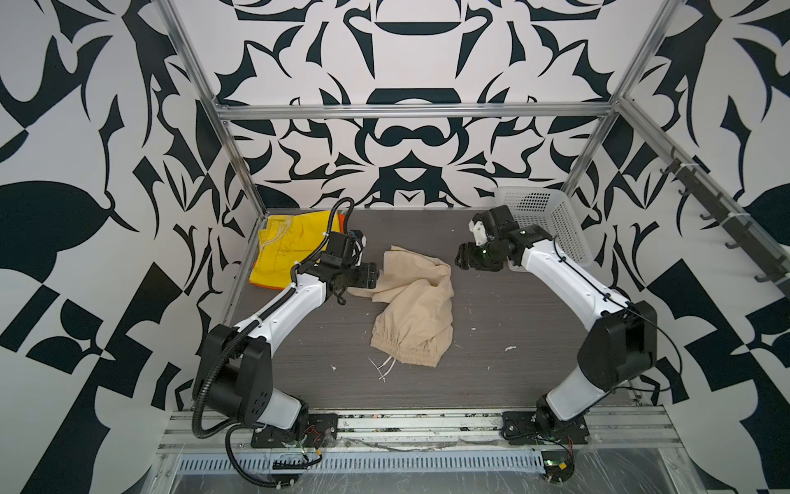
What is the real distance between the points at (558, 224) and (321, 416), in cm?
99.9
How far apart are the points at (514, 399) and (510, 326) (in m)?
0.206
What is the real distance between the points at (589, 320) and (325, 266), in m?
0.488
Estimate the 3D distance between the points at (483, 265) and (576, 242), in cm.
46.7
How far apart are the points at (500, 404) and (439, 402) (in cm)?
15.7
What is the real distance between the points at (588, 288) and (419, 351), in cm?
48.7
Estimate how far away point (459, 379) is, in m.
0.841
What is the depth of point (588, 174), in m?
1.112
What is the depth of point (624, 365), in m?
0.470
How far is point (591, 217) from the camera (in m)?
1.089
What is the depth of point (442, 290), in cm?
88.0
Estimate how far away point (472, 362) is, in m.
0.866
